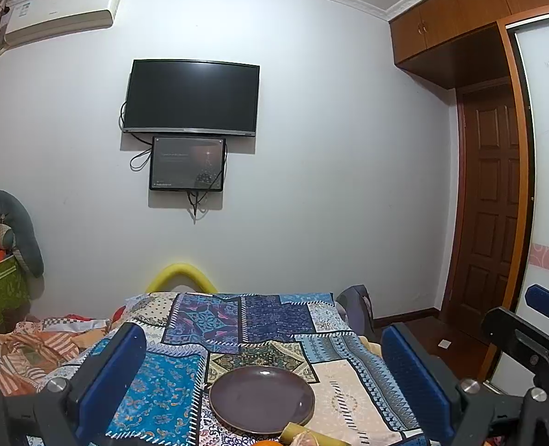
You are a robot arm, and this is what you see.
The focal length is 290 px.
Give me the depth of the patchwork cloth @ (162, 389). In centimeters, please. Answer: approximately 44 cm
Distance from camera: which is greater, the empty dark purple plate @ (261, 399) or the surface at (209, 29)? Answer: the surface at (209, 29)
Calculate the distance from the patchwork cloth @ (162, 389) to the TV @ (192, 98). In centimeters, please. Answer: approximately 139 cm
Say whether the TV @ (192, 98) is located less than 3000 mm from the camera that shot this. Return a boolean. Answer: true
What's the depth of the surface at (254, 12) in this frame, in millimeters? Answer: approximately 1479 mm
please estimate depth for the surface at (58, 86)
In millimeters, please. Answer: approximately 1189 mm
